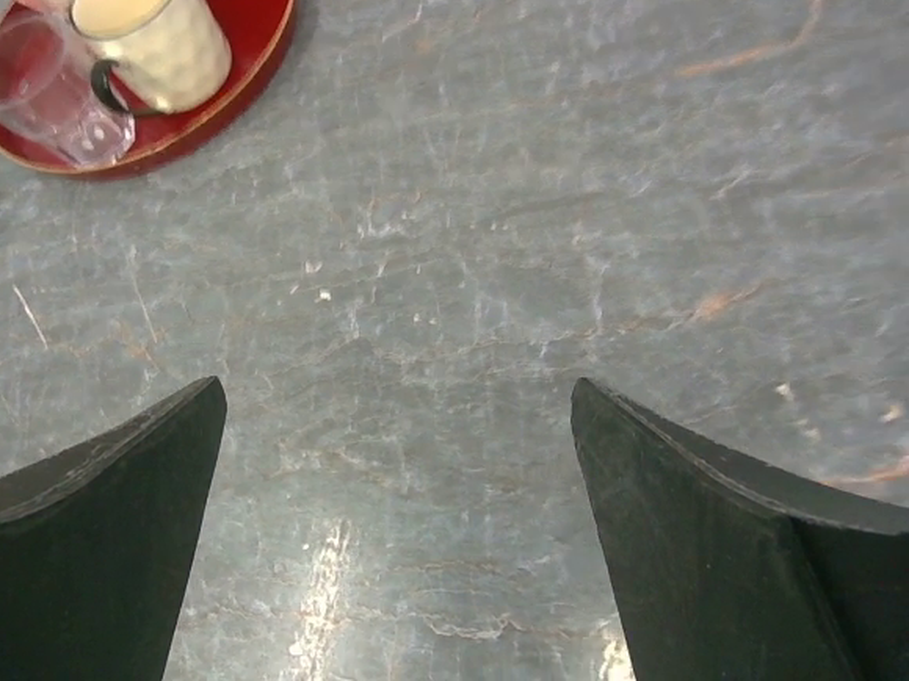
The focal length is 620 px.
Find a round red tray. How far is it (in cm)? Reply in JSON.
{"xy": [256, 7], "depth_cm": 51.7}
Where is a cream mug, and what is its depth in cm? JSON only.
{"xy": [141, 14], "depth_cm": 42.5}
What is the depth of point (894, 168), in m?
0.35
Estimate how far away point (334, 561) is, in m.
0.33
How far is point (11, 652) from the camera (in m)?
0.07
